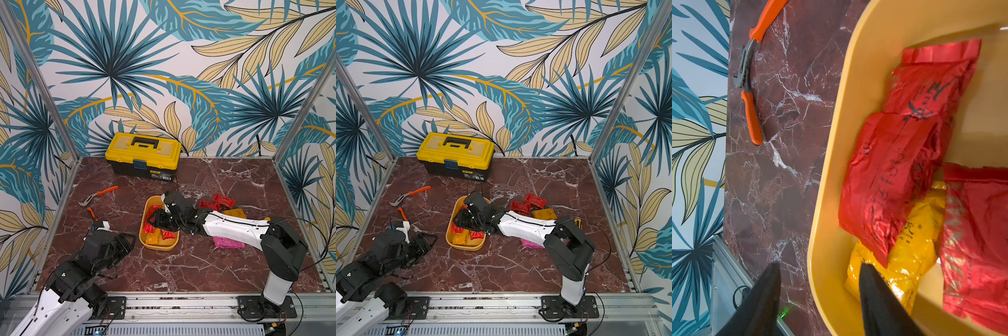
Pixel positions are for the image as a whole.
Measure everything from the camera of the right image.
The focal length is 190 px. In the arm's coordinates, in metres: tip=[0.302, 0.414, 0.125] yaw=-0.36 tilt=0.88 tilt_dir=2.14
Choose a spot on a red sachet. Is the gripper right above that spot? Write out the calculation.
Red sachet: pixel (888, 175)
Spot straight below the gripper: (875, 242)
Gap right in the image ≈ 0.012 m
Gap up in the image ≈ 0.045 m
Image right, in the arm's axes = (cos(yaw), sin(yaw)) = (cos(-0.36), sin(-0.36)) = (0.936, -0.352)
Image up, in the arm's axes = (-sin(yaw), cos(yaw)) = (0.352, 0.936)
Move = gap right × image right + gap up × image up = 0.012 × (0.936, -0.352) + 0.045 × (0.352, 0.936) = (0.027, 0.038) m
New position = tip + move = (0.302, 0.414) + (0.027, 0.038) = (0.329, 0.452) m
Distance to move = √(0.027² + 0.038²) = 0.047 m
Lined up (within 0.02 m)? 0.047 ≥ 0.02, so no
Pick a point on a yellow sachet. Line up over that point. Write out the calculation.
Yellow sachet: pixel (912, 250)
Spot straight below the gripper: (875, 242)
Gap right in the image ≈ 0.019 m
Gap up in the image ≈ -0.006 m
Image right, in the arm's axes = (cos(yaw), sin(yaw)) = (cos(-0.36), sin(-0.36)) = (0.936, -0.352)
Image up, in the arm's axes = (-sin(yaw), cos(yaw)) = (0.352, 0.936)
Move = gap right × image right + gap up × image up = 0.019 × (0.936, -0.352) + (-0.006) × (0.352, 0.936) = (0.016, -0.012) m
New position = tip + move = (0.302, 0.414) + (0.016, -0.012) = (0.318, 0.402) m
Distance to move = √(0.016² + (-0.012)²) = 0.02000 m
Already lined up (within 0.02 m)? 0.02000 ≥ 0.02, so no
